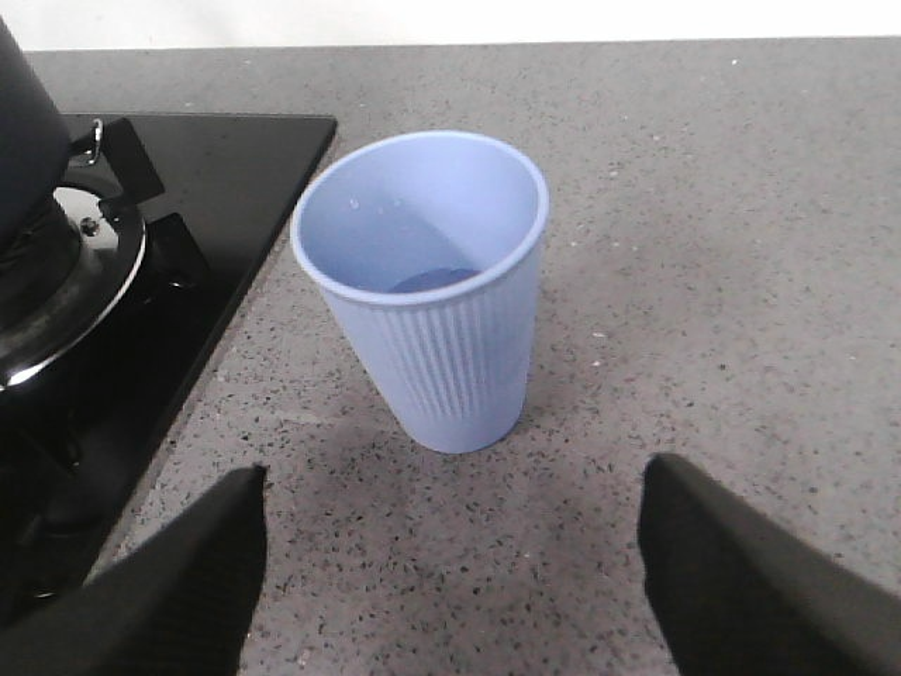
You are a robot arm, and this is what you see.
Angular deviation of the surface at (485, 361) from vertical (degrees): 6
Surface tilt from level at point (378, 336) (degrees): 84
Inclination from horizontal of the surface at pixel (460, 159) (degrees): 70
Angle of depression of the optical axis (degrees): 49
